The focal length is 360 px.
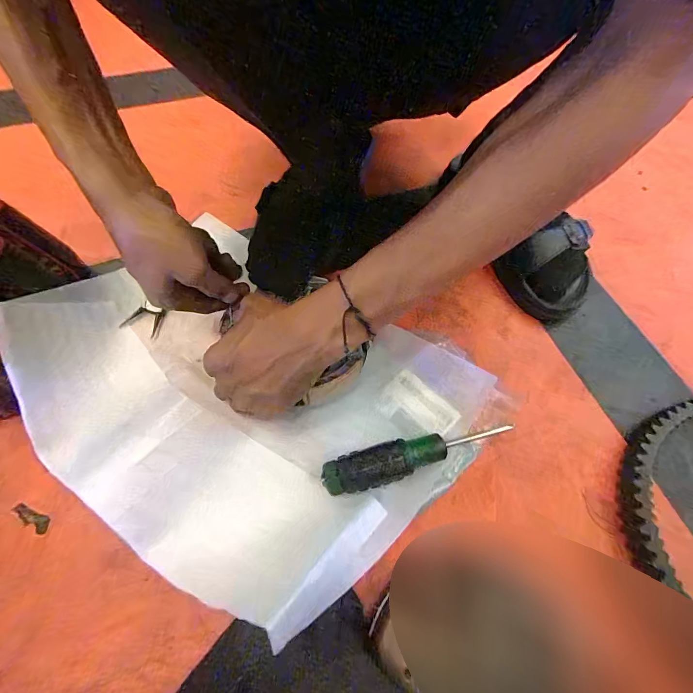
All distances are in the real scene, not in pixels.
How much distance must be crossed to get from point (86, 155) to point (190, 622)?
0.331 m

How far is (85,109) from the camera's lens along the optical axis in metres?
0.234

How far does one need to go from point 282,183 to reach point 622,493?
473 millimetres

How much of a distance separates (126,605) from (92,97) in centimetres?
36.1

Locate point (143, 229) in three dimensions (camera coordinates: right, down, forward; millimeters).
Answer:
(-139, -80, 249)

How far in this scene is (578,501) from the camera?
0.322m

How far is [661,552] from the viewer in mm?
283

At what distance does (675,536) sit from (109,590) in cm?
45.4

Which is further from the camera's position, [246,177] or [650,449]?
[246,177]

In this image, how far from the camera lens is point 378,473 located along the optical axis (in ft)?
0.994

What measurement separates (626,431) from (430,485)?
0.203 m

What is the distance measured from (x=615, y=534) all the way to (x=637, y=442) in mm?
88

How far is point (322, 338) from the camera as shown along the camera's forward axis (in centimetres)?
25.5

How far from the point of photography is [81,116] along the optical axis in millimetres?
233

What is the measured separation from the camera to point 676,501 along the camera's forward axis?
1.067 feet

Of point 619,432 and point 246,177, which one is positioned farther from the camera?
point 246,177

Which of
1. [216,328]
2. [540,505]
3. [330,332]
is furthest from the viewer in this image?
[216,328]

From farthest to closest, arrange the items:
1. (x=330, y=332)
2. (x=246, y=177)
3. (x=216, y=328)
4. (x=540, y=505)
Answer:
(x=246, y=177)
(x=216, y=328)
(x=540, y=505)
(x=330, y=332)

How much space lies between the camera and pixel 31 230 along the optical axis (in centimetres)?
34.7

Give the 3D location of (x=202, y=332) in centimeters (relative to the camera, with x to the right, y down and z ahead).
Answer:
(-15.1, -1.5, 37.9)

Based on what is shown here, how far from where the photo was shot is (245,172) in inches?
19.69

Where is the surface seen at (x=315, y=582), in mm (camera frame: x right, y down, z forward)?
(-20, 150, 232)

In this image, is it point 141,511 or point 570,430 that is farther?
point 570,430
